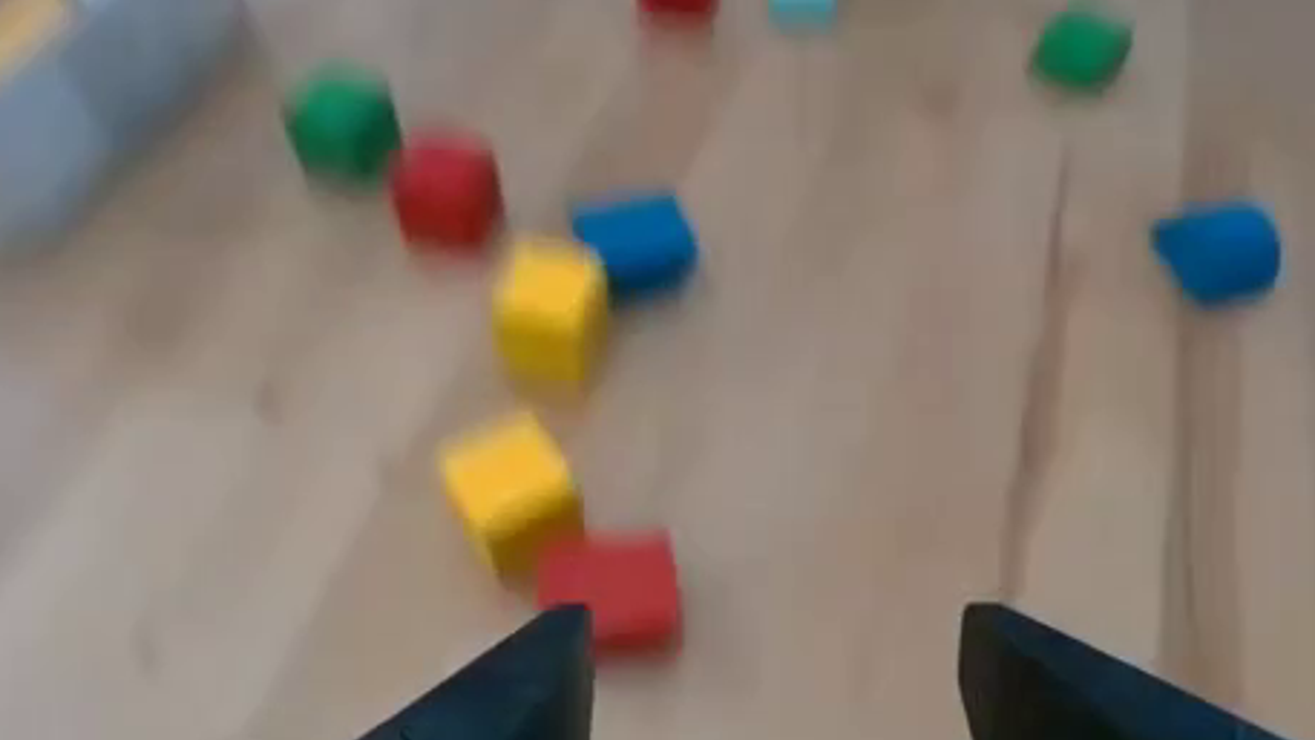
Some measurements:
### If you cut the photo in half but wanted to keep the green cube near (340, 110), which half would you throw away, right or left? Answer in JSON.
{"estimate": "right"}

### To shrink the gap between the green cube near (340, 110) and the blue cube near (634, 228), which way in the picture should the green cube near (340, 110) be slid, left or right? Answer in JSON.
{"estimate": "right"}

